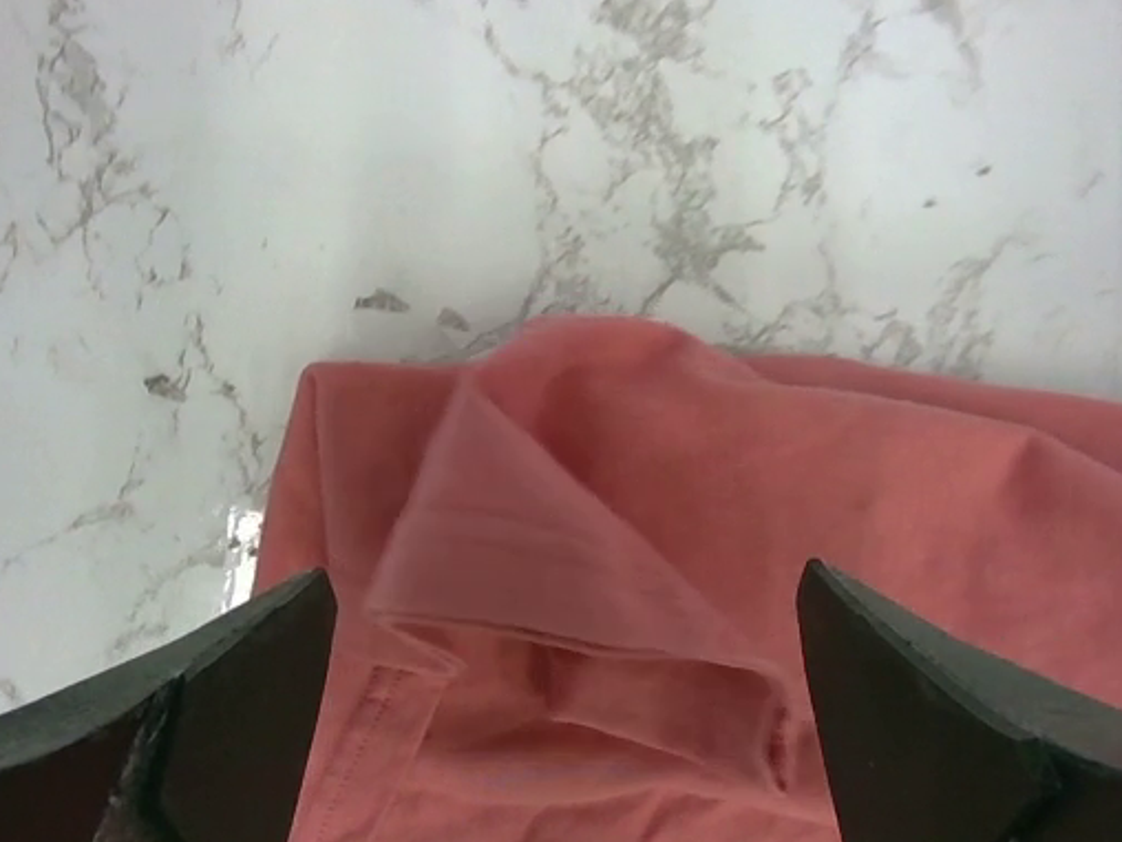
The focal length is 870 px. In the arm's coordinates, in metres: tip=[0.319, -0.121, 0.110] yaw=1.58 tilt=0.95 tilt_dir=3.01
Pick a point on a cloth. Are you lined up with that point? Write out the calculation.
Cloth: pixel (566, 812)
Where the gripper would land, going straight down: (527, 581)
Error right in the image ≈ 0.018 m
Error up in the image ≈ -0.069 m
Image right, in the arm's axes = (cos(yaw), sin(yaw)) = (cos(1.58), sin(1.58)) = (-0.009, 1.000)
Image up, in the arm's axes = (-sin(yaw), cos(yaw)) = (-1.000, -0.009)
Move = error right × image right + error up × image up = 0.018 × (-0.009, 1.000) + (-0.069) × (-1.000, -0.009) = (0.069, 0.019) m
New position = tip + move = (0.319, -0.121) + (0.069, 0.019) = (0.388, -0.102) m
Length of the move = √(0.069² + 0.019²) = 0.072 m
Lined up (within 0.02 m)? 0.072 ≥ 0.02, so no
